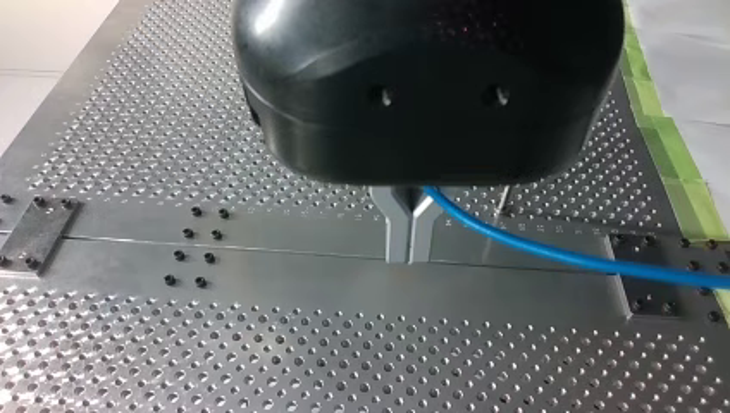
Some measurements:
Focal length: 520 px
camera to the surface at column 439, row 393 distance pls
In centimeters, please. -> Estimated at 45.0 cm.
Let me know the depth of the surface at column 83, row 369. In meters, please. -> Roughly 0.455 m from the viewpoint.
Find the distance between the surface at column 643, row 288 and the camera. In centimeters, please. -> Roughly 52.1 cm.
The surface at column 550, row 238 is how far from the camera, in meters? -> I'd estimate 0.565 m.
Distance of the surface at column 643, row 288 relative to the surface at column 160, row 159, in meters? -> Straight line: 0.550 m.
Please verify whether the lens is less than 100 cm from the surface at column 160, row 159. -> Yes.
